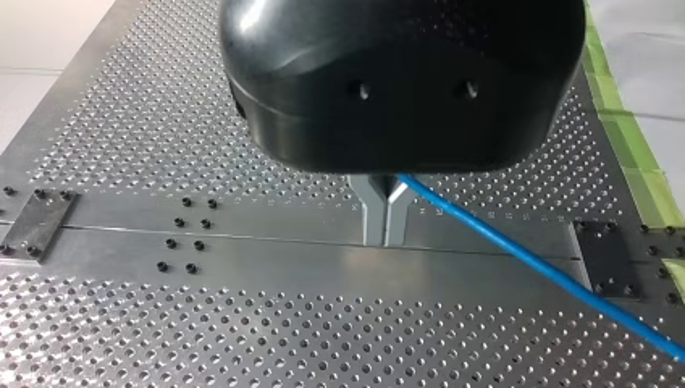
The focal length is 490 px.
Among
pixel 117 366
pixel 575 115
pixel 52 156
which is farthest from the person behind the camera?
pixel 575 115

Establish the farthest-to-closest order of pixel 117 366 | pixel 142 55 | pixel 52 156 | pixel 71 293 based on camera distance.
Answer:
pixel 142 55 → pixel 52 156 → pixel 71 293 → pixel 117 366

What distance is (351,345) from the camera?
0.467 meters

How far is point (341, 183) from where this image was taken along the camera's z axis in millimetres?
604

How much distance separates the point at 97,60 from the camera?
758mm

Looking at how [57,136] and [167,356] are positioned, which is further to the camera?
[57,136]

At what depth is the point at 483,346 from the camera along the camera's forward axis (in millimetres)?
473

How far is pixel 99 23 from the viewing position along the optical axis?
2.713 ft

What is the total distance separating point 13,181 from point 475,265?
0.552 meters

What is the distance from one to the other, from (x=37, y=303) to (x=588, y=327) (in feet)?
1.784

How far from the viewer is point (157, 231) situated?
1.797 feet

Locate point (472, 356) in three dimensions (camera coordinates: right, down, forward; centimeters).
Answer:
(11.8, 14.0, 46.8)

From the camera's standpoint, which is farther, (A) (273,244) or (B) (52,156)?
(B) (52,156)

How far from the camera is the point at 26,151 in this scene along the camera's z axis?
0.626 metres

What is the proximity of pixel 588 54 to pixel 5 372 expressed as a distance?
87.8cm

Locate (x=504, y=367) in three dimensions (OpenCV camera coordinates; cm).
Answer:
(14.5, 14.7, 45.7)

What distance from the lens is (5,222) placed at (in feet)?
1.805

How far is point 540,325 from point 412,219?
0.175 meters

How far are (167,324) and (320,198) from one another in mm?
218

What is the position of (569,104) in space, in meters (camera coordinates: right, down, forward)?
(0.319, -0.152, 0.711)

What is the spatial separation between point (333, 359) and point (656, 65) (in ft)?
2.356

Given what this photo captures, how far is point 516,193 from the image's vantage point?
0.597 m

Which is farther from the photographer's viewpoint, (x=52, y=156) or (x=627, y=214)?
(x=52, y=156)
